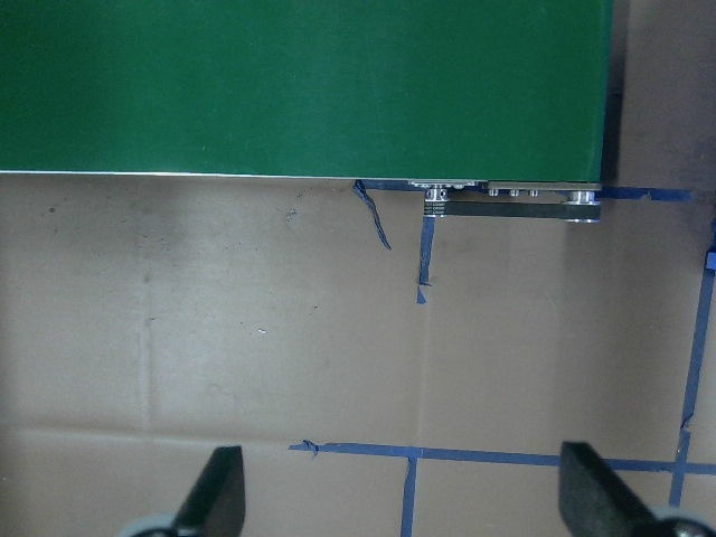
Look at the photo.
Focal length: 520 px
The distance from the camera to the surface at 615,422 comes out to 46 centimetres.
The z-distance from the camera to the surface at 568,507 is 14 centimetres.
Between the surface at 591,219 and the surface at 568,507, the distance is 27 centimetres.
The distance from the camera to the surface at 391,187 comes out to 44 centimetres.
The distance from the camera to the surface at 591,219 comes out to 36 centimetres.
